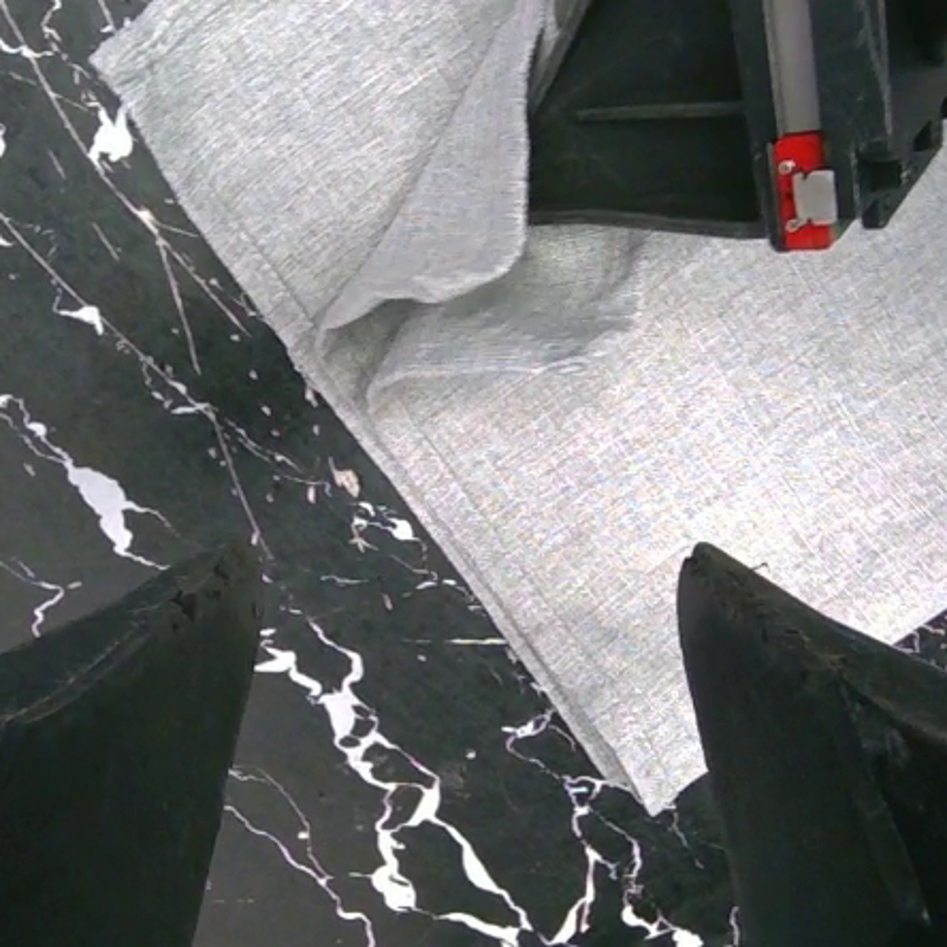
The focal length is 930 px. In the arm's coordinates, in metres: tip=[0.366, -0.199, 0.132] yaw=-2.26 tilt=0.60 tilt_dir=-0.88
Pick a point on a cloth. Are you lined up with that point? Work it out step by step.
Cloth: pixel (864, 412)
Going straight down, the gripper lands at: (417, 391)
Offset right in the image: about 0.132 m
Offset up in the image: about -0.008 m
Image right, in the arm's axes = (cos(yaw), sin(yaw)) = (cos(-2.26), sin(-2.26)) = (-0.636, -0.772)
Image up, in the arm's axes = (-sin(yaw), cos(yaw)) = (0.772, -0.636)
Move = offset right * image right + offset up * image up = 0.132 * (-0.636, -0.772) + (-0.008) * (0.772, -0.636) = (-0.090, -0.097) m
Target = tip + move = (0.366, -0.199) + (-0.090, -0.097) = (0.276, -0.296) m
Length of the move = sqrt((-0.090)^2 + (-0.097)^2) = 0.132 m
Lined up (within 0.02 m)? 0.132 >= 0.02, so no
